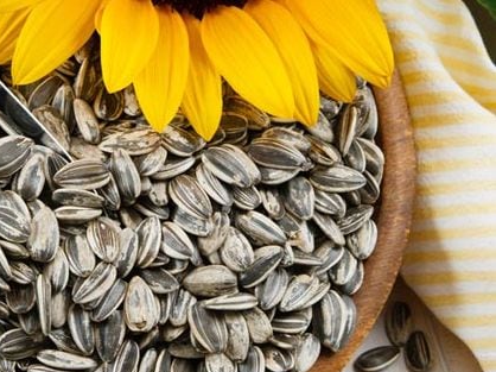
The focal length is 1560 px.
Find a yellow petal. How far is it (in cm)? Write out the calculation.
Location: (165, 71)
Opposite edges: (154, 128), (176, 12)
Apparent size = √((176 − 154)² + (128 − 12)²) = 118 px
True size ≈ 3.0 cm
Distance = focal length × true size / apparent size = 1560 × 3.0 / 118 = 39.7 cm
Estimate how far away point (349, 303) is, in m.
0.408
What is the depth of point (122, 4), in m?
0.394
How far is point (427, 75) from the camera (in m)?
0.439
